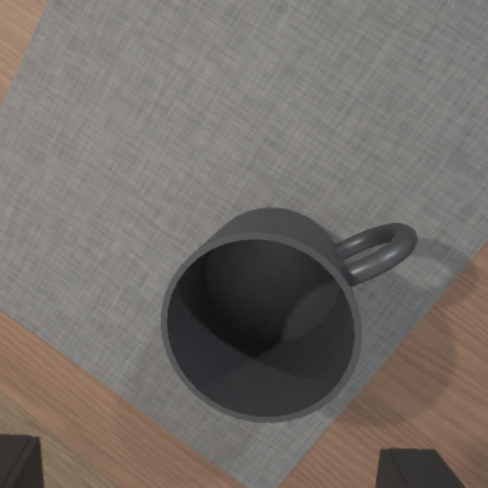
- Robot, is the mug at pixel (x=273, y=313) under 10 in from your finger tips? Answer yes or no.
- yes
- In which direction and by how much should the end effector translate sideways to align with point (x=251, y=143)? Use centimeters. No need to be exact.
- right: 2 cm
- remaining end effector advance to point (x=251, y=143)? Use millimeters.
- about 206 mm
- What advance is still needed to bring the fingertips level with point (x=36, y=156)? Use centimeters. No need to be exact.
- about 23 cm
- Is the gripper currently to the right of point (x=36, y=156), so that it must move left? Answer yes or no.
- yes
